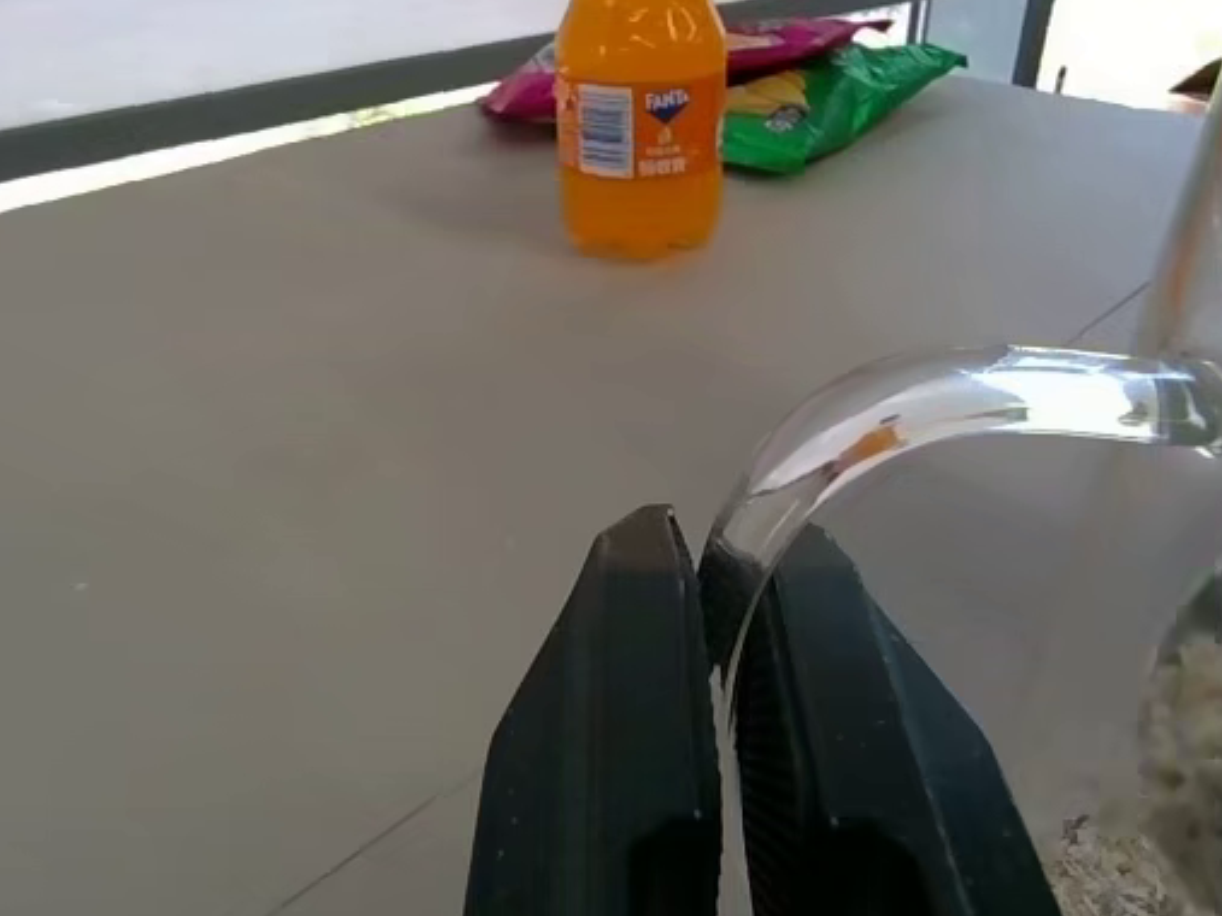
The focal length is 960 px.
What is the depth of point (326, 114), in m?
0.730
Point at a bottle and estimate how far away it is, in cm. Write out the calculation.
Position in the image: (642, 39)
Endpoints: (557, 66), (724, 66)
Apparent span = 724 - 557 = 167 px
Real span ≈ 6.0 cm
Depth = focal length * real span / apparent span = 960 * 6.0 / 167 = 34.5 cm
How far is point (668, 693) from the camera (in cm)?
6.7
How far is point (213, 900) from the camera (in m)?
0.152
